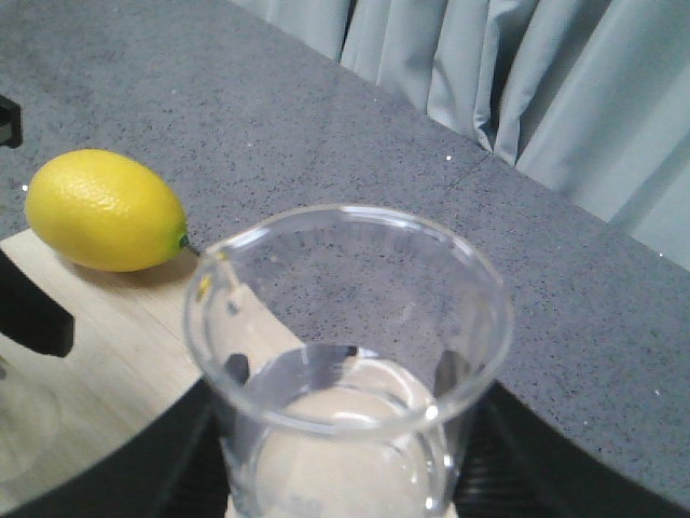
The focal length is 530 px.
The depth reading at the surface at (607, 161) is 50 cm.
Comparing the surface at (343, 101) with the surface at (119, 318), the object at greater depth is the surface at (343, 101).
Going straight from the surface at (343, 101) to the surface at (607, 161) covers 26 cm.
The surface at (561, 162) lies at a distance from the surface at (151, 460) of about 51 cm.
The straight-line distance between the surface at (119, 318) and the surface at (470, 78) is 39 cm.
